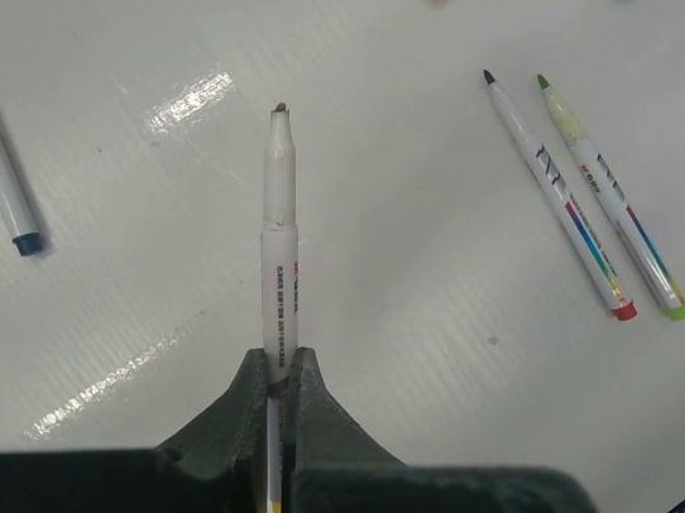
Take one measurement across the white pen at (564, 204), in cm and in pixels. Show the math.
Real size: about 13.4 cm
Endpoints: (490, 72), (628, 319)
Size in the image = sqrt((628 - 490)^2 + (319 - 72)^2) = 283 px
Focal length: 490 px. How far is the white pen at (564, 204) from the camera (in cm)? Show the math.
Depth = focal length * real size / size in the image = 490 * 13.4 / 283 = 23.2 cm
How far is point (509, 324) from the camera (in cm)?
23.1
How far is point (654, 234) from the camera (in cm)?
23.8
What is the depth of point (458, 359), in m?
0.23
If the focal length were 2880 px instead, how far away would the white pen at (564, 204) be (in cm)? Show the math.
Depth = focal length * real size / size in the image = 2880 * 13.4 / 283 = 136.4 cm
